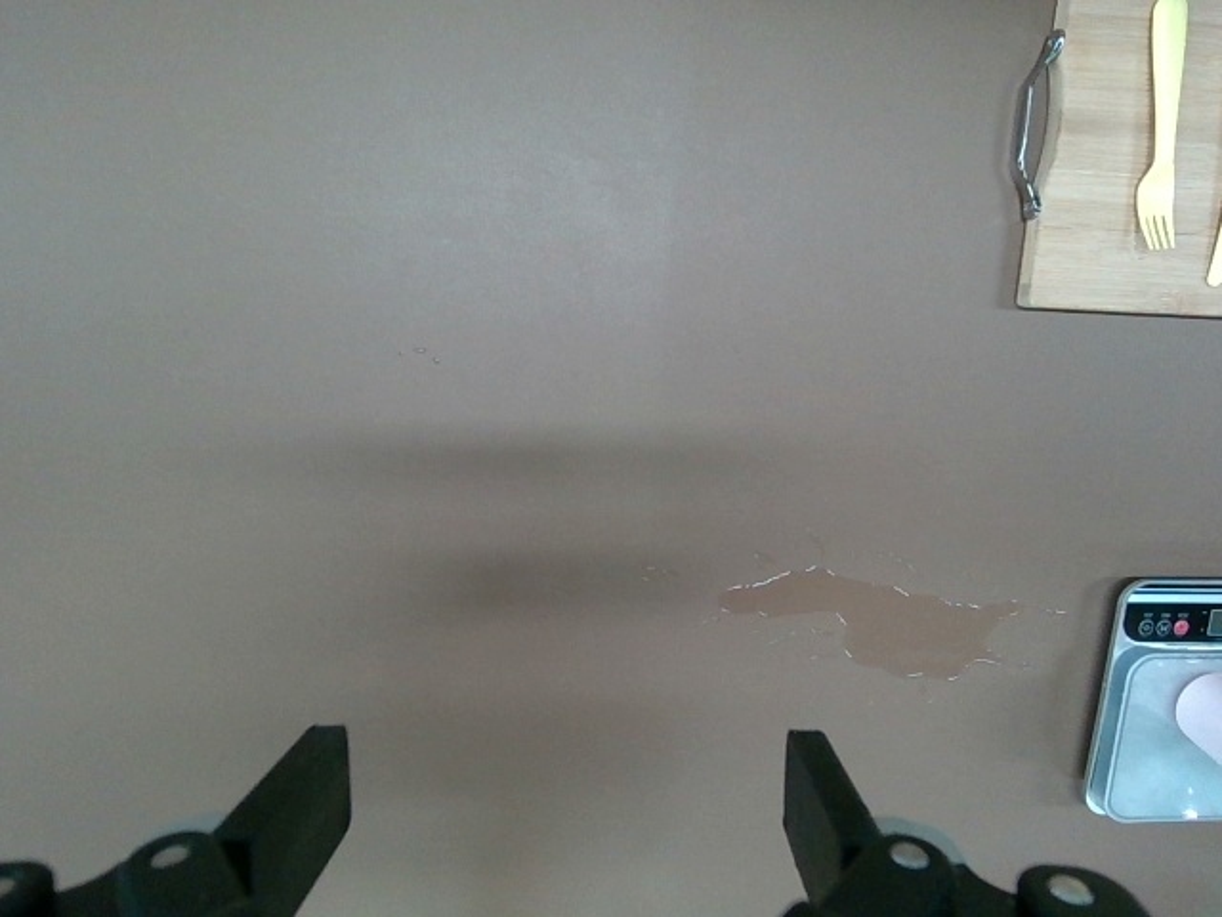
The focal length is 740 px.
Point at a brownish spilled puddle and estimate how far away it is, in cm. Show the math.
Position in the image: (905, 635)
Edges: (859, 662), (874, 583)
Size in the image = √((874 - 859)² + (662 - 583)²) = 80 px
Actual size ≈ 6.4 cm
Depth = focal length · actual size / size in the image = 740 · 6.4 / 80 = 59.2 cm
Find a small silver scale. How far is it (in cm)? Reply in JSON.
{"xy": [1156, 746], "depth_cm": 57.4}
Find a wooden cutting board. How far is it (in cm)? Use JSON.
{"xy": [1089, 262], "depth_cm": 51.8}
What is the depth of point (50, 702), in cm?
52.6
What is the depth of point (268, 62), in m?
0.45
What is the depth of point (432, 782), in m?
0.56
